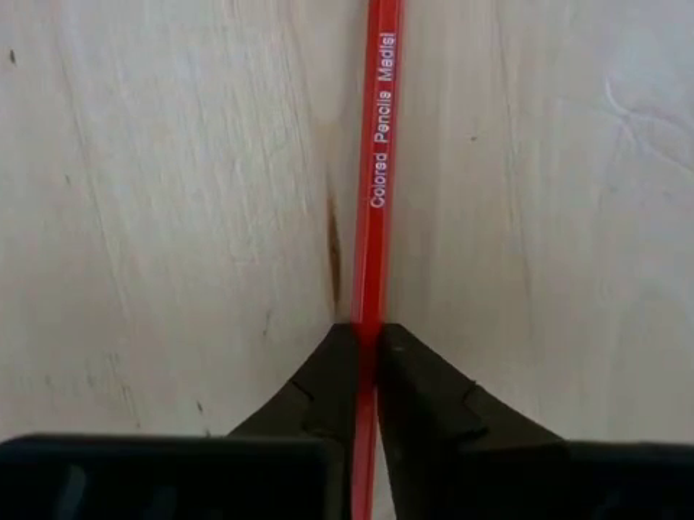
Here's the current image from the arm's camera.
Estimate how far from the lens the red pencil at pixel column 373, row 174 is. A rough figure will do.
Answer:
9 cm
I want to know how far the point at column 214, row 185 is from the camera. A rough figure will do.
Answer:
9 cm
Depth of the point at column 247, row 285 from the viewer? A rough figure will do.
Answer:
9 cm
